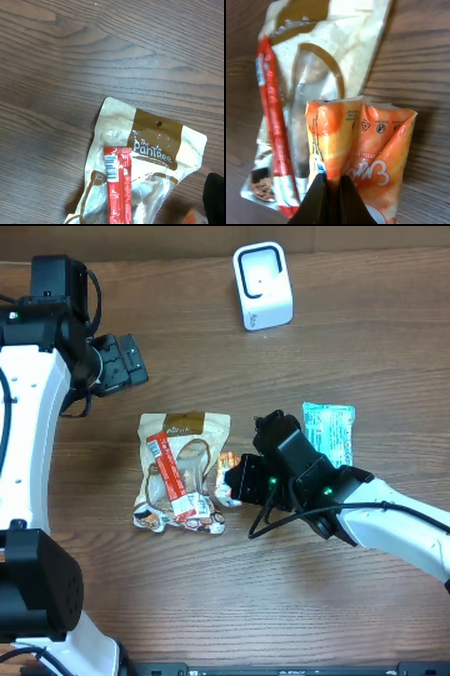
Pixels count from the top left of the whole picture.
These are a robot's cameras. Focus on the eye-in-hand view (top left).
What side-to-side motion aligns the claw with the tan pouch at (159, 146)? Tell me briefly.

Should be 0.084 meters to the right.

Distance, please: fingertips to the red stick pack at (118, 183). Tell me briefly.

0.162 meters from the fingertips.

If I'm looking through this camera, how far away is the tan pouch at (159, 146)? Answer in a sentence.

The depth is 0.256 meters.

